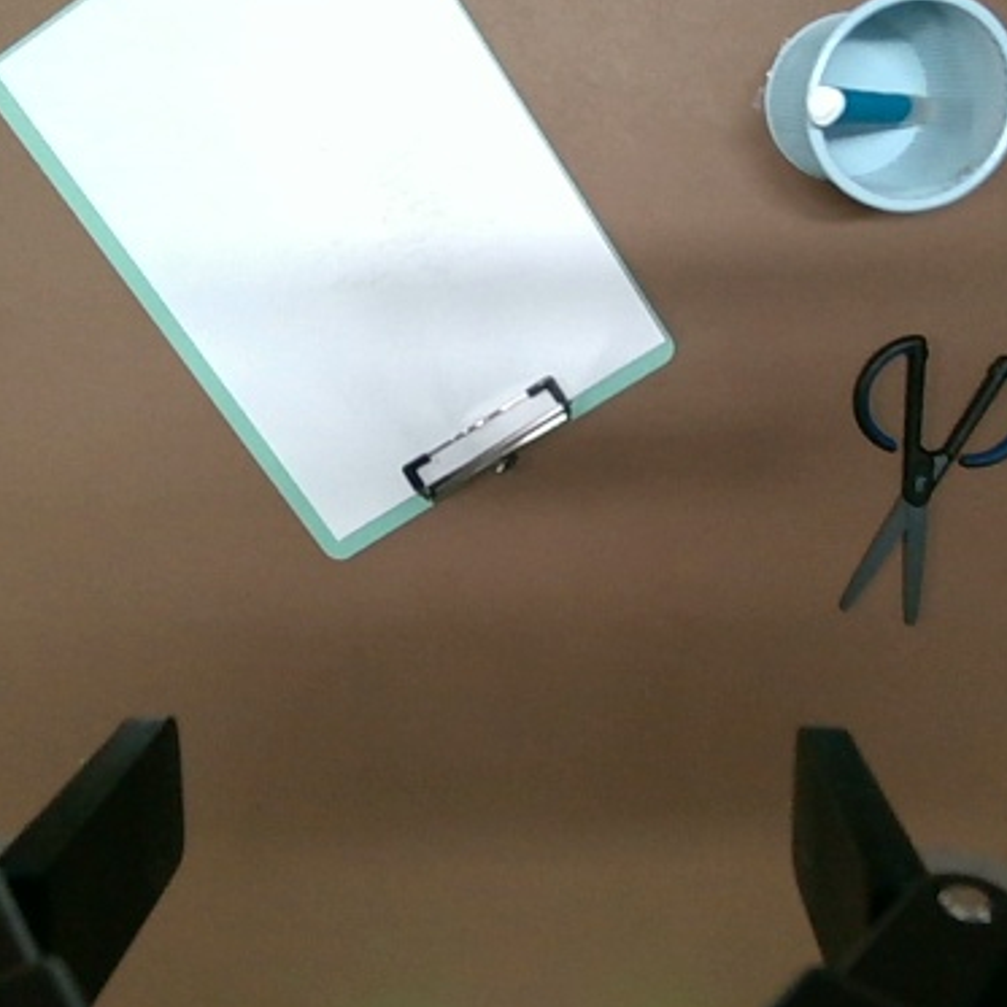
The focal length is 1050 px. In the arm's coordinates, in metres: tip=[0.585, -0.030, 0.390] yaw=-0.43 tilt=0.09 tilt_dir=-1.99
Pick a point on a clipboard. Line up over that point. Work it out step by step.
Clipboard: pixel (279, 122)
Going straight down, the gripper lands at: (536, 332)
Error right in the image ~ -0.127 m
Error up in the image ~ 0.108 m
Image right, in the arm's axes = (cos(yaw), sin(yaw)) = (cos(-0.43), sin(-0.43)) = (0.909, -0.417)
Image up, in the arm's axes = (-sin(yaw), cos(yaw)) = (0.417, 0.909)
Move = error right * image right + error up * image up = -0.127 * (0.909, -0.417) + 0.108 * (0.417, 0.909) = (-0.070, 0.151) m
New position = tip + move = (0.585, -0.030) + (-0.070, 0.151) = (0.515, 0.121) m
Length of the move = sqrt((-0.070)**2 + 0.151**2) = 0.166 m
Lined up already (within 0.02 m)? 0.166 >= 0.02, so no
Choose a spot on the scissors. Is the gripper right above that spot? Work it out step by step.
Scissors: pixel (921, 463)
Going straight down, the gripper lands at: (536, 332)
Error right in the image ~ 0.206 m
Error up in the image ~ -0.074 m
Image right, in the arm's axes = (cos(yaw), sin(yaw)) = (cos(-0.43), sin(-0.43)) = (0.909, -0.417)
Image up, in the arm's axes = (-sin(yaw), cos(yaw)) = (0.417, 0.909)
Move = error right * image right + error up * image up = 0.206 * (0.909, -0.417) + (-0.074) * (0.417, 0.909) = (0.156, -0.153) m
New position = tip + move = (0.585, -0.030) + (0.156, -0.153) = (0.741, -0.183) m
Length of the move = sqrt(0.156**2 + (-0.153)**2) = 0.219 m
Lined up (within 0.02 m)? 0.219 >= 0.02, so no
